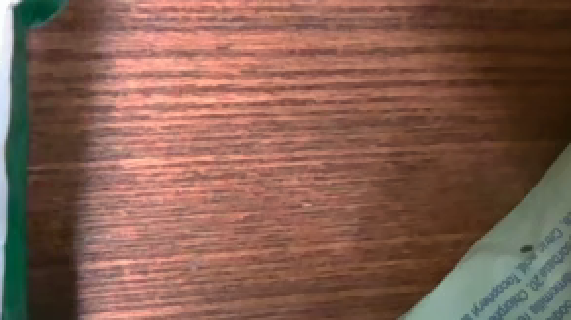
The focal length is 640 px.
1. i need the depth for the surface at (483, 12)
3.3 inches.
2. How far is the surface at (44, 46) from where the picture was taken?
3.2 inches.
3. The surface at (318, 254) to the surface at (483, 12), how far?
1.6 inches.
